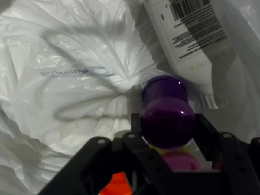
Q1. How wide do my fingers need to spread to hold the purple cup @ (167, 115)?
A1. 3.7 centimeters

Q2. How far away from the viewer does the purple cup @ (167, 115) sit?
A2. 14.3 centimeters

